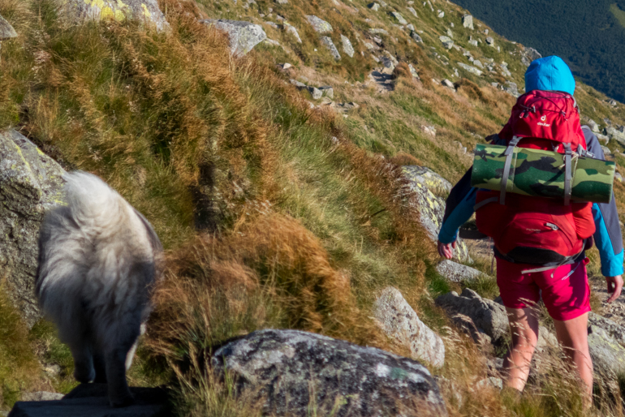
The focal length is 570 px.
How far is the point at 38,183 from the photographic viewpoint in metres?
4.86

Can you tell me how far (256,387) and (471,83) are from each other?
34.0 metres

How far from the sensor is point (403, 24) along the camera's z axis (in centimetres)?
5017

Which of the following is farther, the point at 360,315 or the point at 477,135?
the point at 477,135

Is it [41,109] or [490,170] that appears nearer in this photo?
[490,170]

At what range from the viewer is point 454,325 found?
19.8 ft

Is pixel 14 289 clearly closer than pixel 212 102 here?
Yes

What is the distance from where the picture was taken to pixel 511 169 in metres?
3.39

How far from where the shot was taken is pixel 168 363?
377 cm

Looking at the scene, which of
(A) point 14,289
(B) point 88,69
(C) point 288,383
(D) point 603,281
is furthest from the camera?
(D) point 603,281

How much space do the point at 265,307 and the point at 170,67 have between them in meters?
3.88

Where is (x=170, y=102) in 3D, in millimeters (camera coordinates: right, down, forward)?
(-1524, -1157, 6272)

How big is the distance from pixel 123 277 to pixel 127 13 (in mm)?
4655

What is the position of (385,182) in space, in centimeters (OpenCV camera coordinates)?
(105, -37, 809)

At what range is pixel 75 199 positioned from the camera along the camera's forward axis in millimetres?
3430

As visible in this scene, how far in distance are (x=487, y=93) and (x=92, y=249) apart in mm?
33473

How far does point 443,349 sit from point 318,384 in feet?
8.45

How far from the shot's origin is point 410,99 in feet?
74.6

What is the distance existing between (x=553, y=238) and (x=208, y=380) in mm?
2187

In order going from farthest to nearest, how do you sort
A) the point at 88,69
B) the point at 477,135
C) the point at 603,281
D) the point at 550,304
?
the point at 477,135 → the point at 603,281 → the point at 88,69 → the point at 550,304

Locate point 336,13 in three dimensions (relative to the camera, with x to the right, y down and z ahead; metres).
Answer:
(1.29, -10.39, 29.63)

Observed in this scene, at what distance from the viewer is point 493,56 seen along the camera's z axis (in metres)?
69.0

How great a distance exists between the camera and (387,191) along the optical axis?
26.0ft
